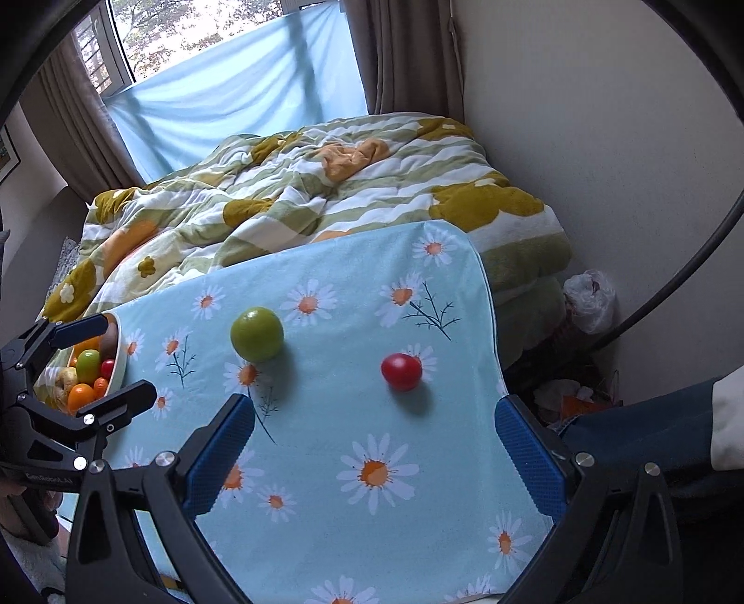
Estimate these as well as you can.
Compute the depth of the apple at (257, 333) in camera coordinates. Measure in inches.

9.4 inches

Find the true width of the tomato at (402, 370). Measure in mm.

34 millimeters

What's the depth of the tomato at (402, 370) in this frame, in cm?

22.5 centimeters

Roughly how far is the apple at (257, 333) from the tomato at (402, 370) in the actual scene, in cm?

13.0 centimeters

